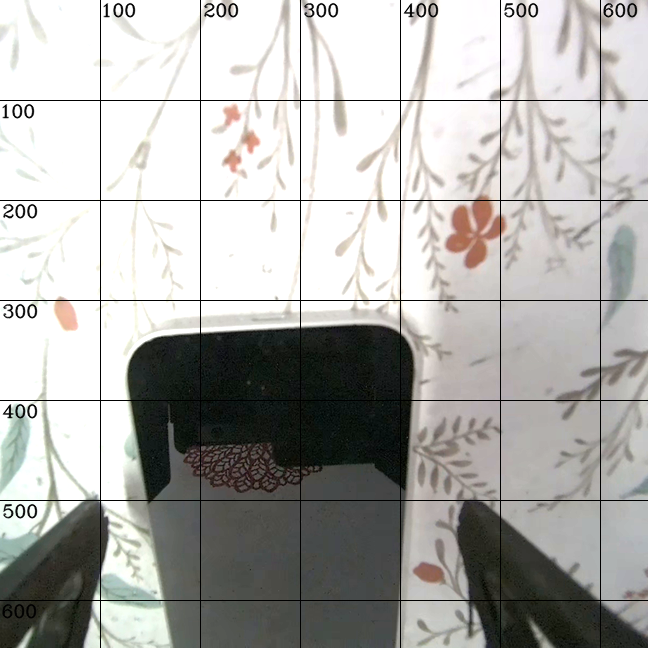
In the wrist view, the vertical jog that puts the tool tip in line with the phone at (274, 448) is 1.2 cm up.
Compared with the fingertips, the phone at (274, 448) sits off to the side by 0.3 cm left.
